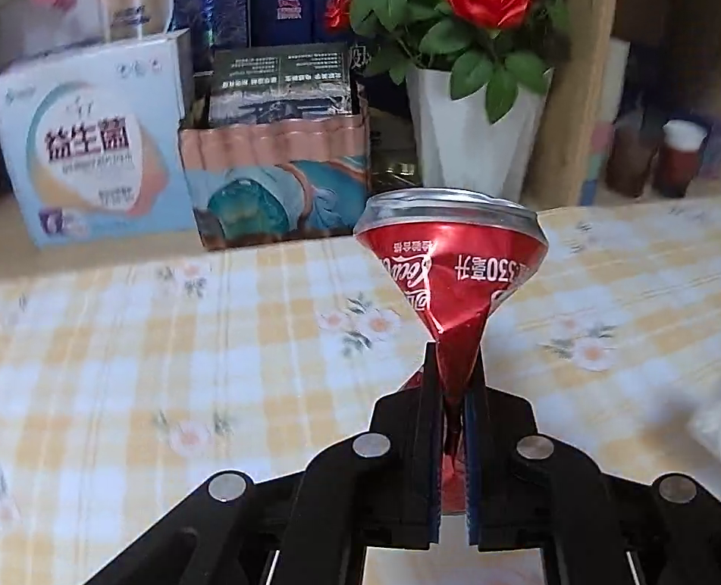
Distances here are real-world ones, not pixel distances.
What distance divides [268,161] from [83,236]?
30.4cm

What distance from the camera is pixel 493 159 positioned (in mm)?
490

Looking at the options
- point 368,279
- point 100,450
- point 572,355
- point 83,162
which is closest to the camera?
point 100,450

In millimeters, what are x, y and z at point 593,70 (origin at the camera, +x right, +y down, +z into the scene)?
(243, -236, 412)

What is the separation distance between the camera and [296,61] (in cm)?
54.2

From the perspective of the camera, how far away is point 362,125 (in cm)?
43.7

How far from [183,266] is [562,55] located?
48.1 cm

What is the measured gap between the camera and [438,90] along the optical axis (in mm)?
450

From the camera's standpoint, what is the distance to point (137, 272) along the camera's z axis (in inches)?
17.60

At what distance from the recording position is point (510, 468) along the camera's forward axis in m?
0.08

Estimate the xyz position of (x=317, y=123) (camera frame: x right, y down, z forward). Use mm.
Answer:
(-45, -160, 426)

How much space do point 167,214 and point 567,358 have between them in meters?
0.47

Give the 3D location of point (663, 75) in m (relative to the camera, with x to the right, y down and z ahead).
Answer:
(0.605, -0.435, 0.724)

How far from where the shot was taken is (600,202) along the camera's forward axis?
1.927 ft

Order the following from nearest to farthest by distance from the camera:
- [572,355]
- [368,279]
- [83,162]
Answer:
[572,355], [368,279], [83,162]

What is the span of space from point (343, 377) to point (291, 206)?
0.697 ft

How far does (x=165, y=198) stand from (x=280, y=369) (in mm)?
303

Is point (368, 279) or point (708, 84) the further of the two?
point (708, 84)

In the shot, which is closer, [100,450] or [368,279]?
[100,450]

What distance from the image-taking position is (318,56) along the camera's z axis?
0.55 meters

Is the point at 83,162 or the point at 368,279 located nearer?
the point at 368,279

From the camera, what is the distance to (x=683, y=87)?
683 mm

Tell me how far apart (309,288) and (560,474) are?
0.36 m
